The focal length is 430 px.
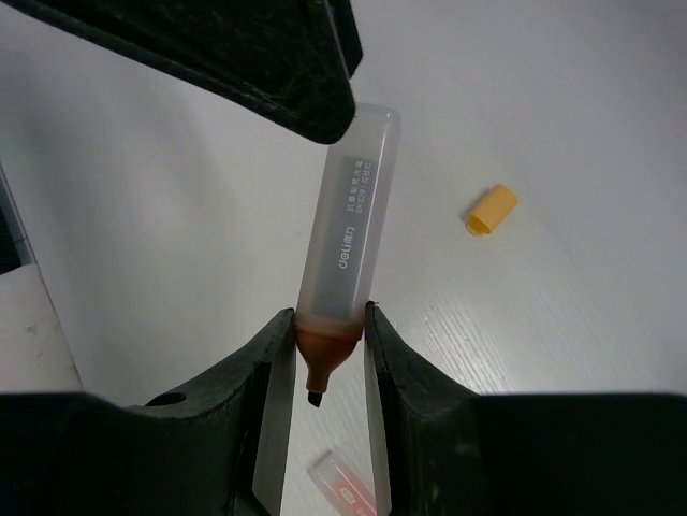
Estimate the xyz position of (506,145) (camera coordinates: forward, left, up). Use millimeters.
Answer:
(374, -142, 102)

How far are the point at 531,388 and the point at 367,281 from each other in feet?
0.79

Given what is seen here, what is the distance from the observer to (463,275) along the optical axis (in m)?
0.34

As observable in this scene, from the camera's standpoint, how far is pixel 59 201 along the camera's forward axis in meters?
0.33

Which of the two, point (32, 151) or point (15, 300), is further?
point (32, 151)

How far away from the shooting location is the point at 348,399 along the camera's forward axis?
0.31 metres

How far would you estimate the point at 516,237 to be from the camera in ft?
1.16

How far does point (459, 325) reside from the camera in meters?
0.33

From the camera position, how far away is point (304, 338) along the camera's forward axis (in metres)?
0.14

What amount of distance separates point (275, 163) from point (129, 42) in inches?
10.56

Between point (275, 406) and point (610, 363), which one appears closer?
point (275, 406)

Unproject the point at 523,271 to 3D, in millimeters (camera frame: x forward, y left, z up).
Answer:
(347, -146, -8)

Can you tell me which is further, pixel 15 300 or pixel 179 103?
pixel 179 103

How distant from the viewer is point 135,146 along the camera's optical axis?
0.35 m

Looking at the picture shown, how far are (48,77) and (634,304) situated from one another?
1.732 ft

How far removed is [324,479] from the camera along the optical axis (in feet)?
0.96

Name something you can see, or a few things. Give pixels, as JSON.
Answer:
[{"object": "clear marker", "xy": [349, 230]}]

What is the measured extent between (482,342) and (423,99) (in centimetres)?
21.7
